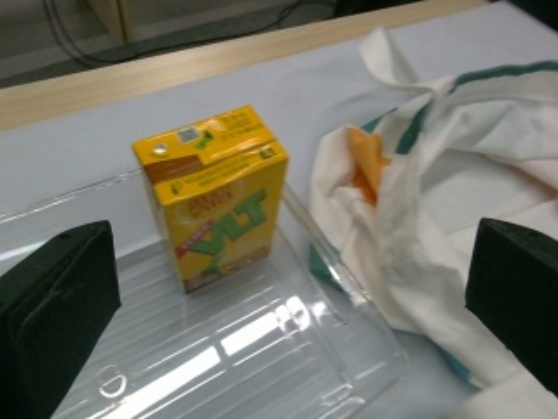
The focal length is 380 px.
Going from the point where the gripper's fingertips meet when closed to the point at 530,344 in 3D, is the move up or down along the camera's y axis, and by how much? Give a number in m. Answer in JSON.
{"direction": "down", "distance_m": 0.019}

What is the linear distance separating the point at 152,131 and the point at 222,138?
0.174 m

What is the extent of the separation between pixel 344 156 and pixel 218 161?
16.9cm

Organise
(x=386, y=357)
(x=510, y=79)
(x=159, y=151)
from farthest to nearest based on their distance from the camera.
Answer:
(x=510, y=79)
(x=386, y=357)
(x=159, y=151)

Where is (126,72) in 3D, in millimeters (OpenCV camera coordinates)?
(-161, -145, 389)

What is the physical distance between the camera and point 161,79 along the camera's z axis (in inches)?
15.31

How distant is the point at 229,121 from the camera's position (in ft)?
0.598

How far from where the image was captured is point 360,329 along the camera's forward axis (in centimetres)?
25.7

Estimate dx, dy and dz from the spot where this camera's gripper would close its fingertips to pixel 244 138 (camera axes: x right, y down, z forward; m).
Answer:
(-0.018, -0.041, 0.064)

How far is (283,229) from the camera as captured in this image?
287mm

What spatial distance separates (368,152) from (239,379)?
179 mm

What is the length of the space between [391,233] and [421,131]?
6.6cm

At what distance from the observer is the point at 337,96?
1.281 feet

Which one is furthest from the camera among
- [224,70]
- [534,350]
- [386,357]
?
[224,70]

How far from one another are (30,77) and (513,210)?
53.99 inches

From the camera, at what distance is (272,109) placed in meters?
0.365

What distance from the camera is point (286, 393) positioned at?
0.227 m

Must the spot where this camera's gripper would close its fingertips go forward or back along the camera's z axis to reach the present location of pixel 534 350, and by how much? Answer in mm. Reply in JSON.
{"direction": "back", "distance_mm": 37}

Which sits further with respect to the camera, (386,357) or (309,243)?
(309,243)

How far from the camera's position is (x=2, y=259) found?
0.241m

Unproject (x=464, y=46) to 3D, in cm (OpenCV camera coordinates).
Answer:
(22.8, -20.1, 48.0)

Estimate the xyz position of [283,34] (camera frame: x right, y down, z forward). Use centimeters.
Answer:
(0.5, -21.6, 46.7)

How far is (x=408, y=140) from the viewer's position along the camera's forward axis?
258 millimetres

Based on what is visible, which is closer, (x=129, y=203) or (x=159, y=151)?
(x=159, y=151)

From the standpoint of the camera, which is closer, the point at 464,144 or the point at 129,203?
the point at 129,203

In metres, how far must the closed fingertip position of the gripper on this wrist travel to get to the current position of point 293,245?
0.168

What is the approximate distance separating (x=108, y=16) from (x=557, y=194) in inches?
58.34
